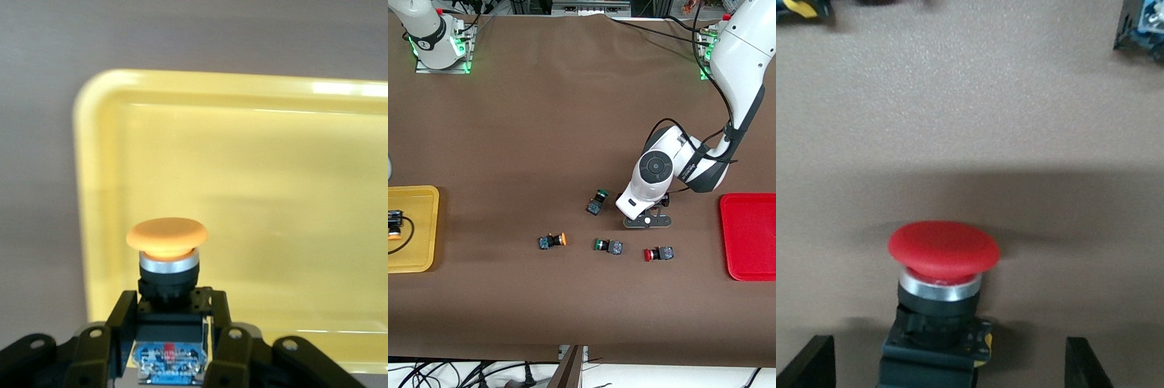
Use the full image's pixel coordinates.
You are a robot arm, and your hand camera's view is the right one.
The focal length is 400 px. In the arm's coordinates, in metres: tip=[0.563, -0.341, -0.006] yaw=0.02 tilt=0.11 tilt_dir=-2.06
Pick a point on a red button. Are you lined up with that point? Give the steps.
Red button: at (943, 295)
Going straight down, the gripper lands at: (950, 346)
Error right in the picture ≈ 0.002 m
Error up in the picture ≈ 0.034 m
Picture right, in the arm's axes = (cos(yaw), sin(yaw)) = (cos(0.02), sin(0.02)) = (1.000, 0.020)
Picture up, in the arm's axes = (-sin(yaw), cos(yaw)) = (-0.020, 1.000)
Move = error right × picture right + error up × picture up = 0.002 × (1.000, 0.020) + 0.034 × (-0.020, 1.000) = (0.001, 0.034) m
New position = tip + move = (0.563, -0.341) + (0.001, 0.034) = (0.564, -0.307) m
Length of the move = √(0.001² + 0.034²) = 0.034 m
Lined up (within 0.02 m)? 0.034 ≥ 0.02, so no
